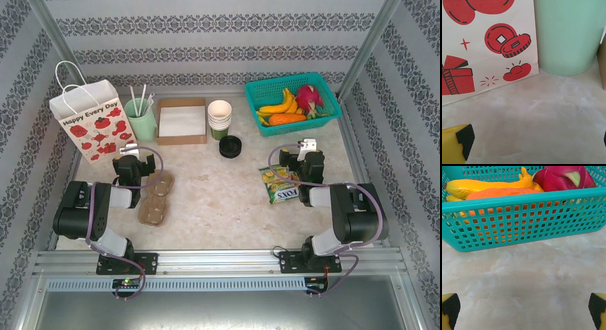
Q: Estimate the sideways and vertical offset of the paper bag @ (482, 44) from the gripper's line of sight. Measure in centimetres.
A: 5.9cm to the left and 4.7cm up
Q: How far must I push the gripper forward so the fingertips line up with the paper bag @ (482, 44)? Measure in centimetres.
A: 7.3cm
